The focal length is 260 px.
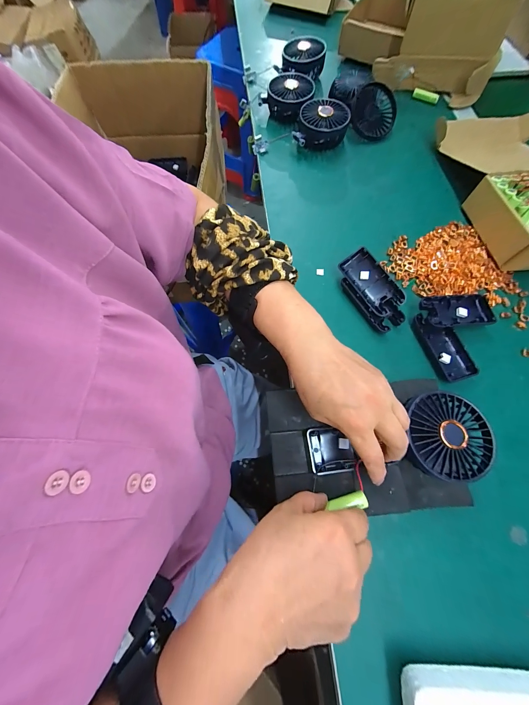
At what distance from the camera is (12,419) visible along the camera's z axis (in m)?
0.13

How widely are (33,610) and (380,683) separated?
308 mm

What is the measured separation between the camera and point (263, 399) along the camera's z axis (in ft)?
1.84

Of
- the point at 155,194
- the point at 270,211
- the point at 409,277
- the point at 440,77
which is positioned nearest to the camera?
the point at 155,194

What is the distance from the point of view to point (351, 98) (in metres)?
0.45

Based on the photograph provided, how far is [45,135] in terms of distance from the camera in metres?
0.14

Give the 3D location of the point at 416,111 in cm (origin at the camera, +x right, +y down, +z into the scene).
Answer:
(29.8, -48.2, 48.7)

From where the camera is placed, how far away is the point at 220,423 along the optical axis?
1.437 feet

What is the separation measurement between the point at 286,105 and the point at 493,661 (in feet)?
2.57

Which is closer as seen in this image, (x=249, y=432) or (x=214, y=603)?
(x=214, y=603)

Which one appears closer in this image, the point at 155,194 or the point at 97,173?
the point at 97,173

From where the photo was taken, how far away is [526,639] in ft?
0.91

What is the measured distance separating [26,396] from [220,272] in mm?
173

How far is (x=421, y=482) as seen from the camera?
0.30 m

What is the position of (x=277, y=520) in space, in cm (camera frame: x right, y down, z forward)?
(0.9, 12.7, 21.3)

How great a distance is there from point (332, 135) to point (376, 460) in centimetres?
51.9

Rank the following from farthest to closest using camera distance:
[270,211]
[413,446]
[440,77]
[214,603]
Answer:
[440,77] → [270,211] → [413,446] → [214,603]

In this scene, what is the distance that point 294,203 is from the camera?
1.410ft

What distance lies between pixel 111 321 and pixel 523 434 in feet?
1.49

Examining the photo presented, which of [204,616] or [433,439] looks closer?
[204,616]

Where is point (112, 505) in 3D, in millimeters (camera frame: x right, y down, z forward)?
(-102, 99, 178)

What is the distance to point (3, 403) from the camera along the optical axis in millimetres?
128

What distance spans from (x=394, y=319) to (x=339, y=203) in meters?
0.22
